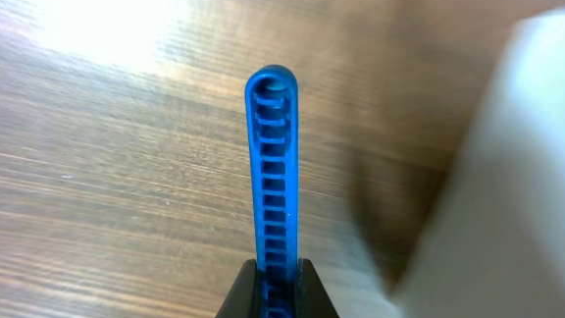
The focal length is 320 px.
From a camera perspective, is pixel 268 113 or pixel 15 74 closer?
pixel 268 113

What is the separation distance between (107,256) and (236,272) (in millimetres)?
77

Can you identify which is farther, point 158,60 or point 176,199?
point 176,199

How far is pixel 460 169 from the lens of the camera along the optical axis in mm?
172

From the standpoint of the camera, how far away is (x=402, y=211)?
0.596 feet

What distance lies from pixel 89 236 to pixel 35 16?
114 millimetres

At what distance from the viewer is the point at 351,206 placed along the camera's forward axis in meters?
0.179

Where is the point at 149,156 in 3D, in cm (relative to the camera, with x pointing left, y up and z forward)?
(6.8, 0.1, 16.4)

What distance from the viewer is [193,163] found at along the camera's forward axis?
6.54 inches

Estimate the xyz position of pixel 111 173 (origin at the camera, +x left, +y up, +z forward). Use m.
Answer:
(0.090, -0.007, 0.166)

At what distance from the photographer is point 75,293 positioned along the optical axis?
0.639ft

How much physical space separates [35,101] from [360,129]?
0.159 metres

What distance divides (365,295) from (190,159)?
0.140m

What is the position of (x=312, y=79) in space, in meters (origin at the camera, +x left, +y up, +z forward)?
(-0.014, 0.038, 0.153)

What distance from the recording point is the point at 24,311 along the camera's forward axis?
0.199 m

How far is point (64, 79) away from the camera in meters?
0.148

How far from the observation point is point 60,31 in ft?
0.461

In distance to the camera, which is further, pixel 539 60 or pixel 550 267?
pixel 539 60

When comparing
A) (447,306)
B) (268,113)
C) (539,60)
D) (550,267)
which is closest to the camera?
(268,113)

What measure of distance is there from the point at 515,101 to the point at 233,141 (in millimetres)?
134

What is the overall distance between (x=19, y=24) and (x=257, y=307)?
0.519 ft

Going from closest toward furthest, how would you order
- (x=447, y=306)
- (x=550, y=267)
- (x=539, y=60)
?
(x=550, y=267)
(x=539, y=60)
(x=447, y=306)

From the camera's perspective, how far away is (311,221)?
0.596 ft
